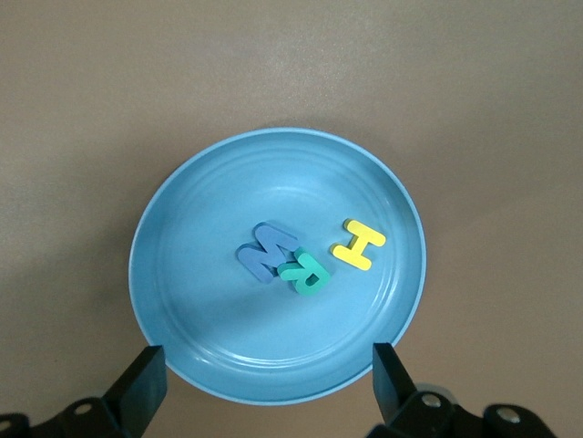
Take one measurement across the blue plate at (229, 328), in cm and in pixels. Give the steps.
Real span ≈ 19.6 cm
Edges: (173, 370), (381, 161)
Apparent span = sqrt((381 - 173)^2 + (370 - 161)^2) = 295 px
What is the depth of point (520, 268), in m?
0.288
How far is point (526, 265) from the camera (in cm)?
28.9
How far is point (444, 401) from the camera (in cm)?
10.3
